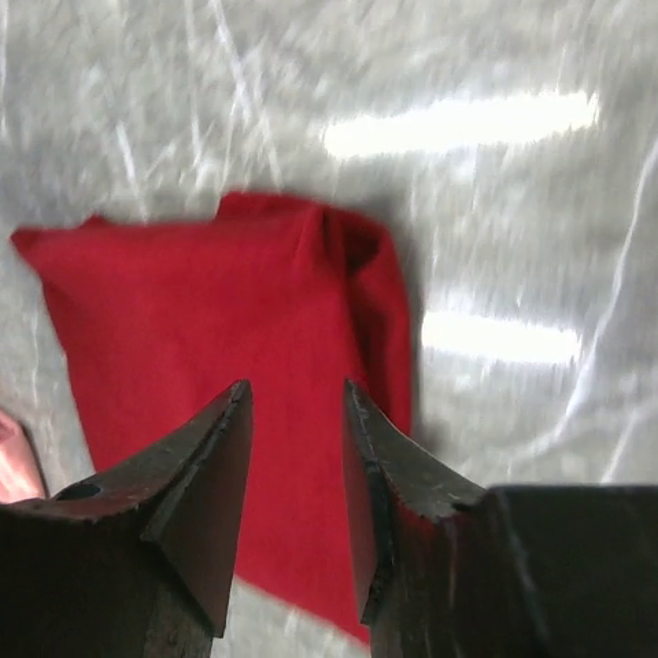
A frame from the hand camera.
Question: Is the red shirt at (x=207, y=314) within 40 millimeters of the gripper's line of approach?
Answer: No

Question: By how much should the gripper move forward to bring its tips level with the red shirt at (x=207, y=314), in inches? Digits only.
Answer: 3.6

